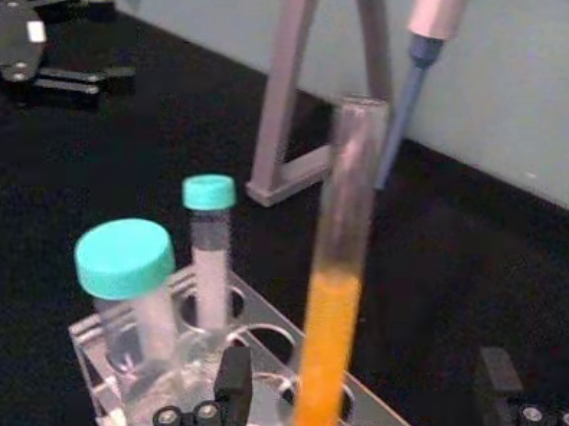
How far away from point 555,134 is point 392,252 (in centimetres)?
16.4

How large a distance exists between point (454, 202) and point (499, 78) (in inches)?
4.22

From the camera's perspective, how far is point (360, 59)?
1.806 ft

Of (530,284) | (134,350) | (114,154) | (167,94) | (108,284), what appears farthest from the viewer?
(167,94)

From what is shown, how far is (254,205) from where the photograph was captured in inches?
17.72

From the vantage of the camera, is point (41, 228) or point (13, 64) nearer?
point (13, 64)

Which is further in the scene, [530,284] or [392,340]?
[530,284]

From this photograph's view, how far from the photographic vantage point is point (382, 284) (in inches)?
14.83

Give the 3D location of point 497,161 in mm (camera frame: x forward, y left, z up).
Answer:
(474, -184, 44)

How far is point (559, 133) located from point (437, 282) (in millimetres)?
163

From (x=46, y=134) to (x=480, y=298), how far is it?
412mm

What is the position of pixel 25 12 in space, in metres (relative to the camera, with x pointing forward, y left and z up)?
(0.385, 0.171, 0.133)

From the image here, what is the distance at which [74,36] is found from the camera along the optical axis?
76.9 centimetres

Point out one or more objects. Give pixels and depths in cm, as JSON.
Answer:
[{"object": "tube", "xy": [333, 315], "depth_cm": 21.2}]

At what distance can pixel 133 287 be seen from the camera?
21.0cm

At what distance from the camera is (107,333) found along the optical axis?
0.229 m

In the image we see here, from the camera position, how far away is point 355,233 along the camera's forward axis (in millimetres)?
201

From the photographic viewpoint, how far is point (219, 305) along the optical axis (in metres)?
0.262
